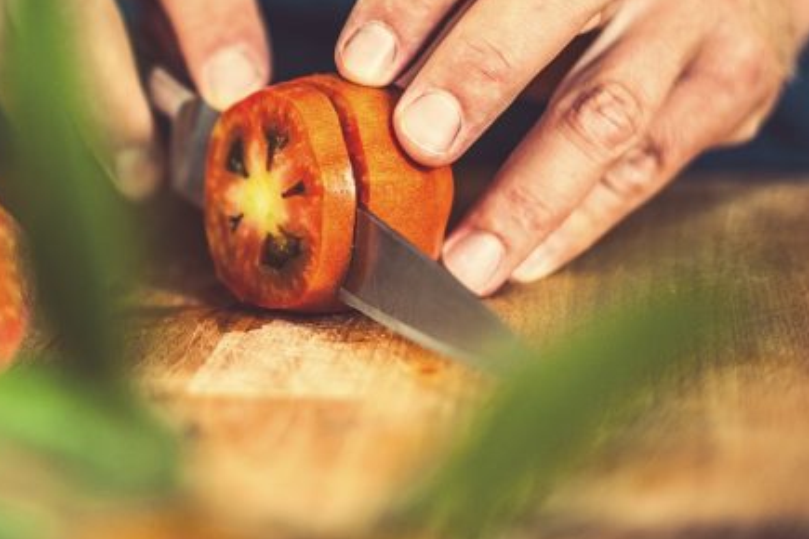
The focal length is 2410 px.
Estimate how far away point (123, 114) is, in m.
0.74
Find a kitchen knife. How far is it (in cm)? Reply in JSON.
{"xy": [374, 253], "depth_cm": 66.6}
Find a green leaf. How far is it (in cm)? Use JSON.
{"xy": [60, 151], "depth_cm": 43.6}
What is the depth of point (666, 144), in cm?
76.8
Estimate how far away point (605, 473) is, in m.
0.56
